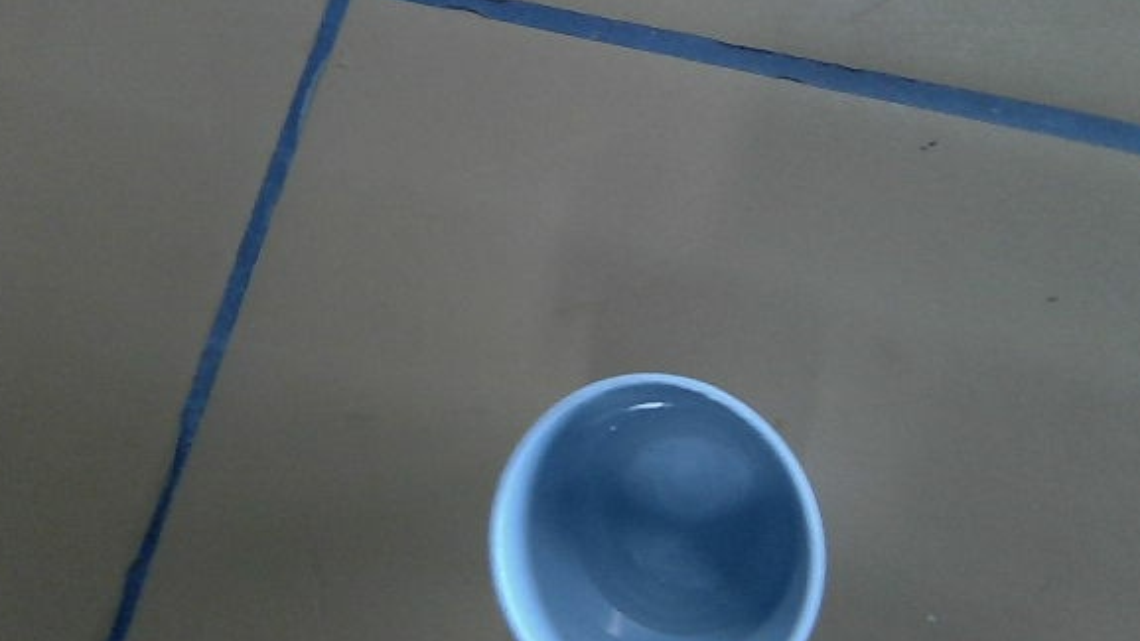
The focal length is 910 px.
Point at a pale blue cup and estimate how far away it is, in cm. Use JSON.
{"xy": [659, 533], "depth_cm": 30.0}
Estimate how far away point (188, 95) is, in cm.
38.7
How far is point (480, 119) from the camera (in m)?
0.356
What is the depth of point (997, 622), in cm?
28.4
